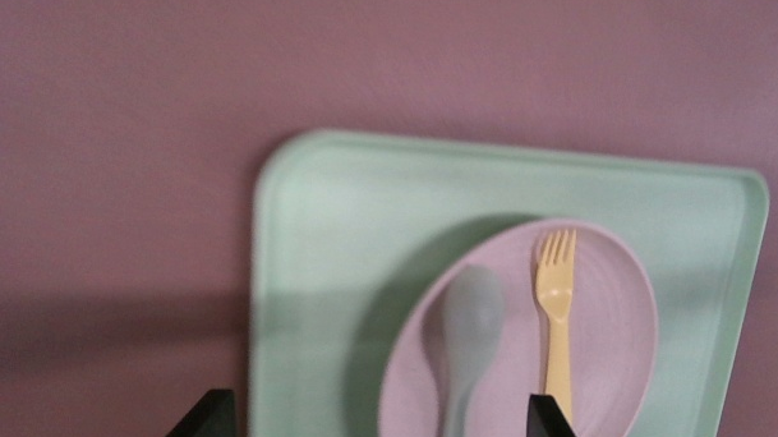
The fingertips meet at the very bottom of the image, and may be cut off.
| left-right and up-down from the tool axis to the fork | Right 4 inches, up 1 inch. |
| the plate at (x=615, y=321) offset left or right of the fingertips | Right 6 inches. |
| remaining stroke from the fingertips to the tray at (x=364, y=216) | 4 inches. |
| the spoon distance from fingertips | 5 inches. |
